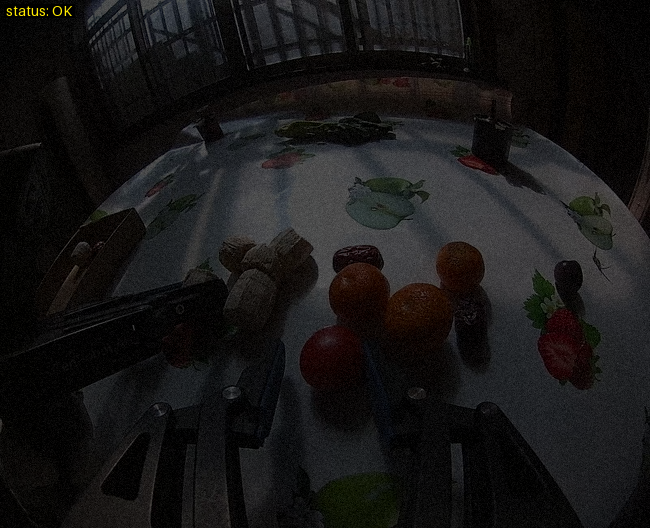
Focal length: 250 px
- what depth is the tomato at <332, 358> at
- 106 millimeters
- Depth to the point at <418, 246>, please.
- 173 millimeters
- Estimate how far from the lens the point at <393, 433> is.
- 66 millimeters
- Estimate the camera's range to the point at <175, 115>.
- 1070 millimeters
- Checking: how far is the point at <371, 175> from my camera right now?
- 250 millimeters
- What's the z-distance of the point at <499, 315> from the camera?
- 125 millimeters
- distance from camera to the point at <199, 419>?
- 62 millimeters
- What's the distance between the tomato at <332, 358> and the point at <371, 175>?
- 213 millimeters
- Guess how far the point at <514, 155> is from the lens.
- 268 millimeters
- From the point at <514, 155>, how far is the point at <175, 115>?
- 1638 millimeters
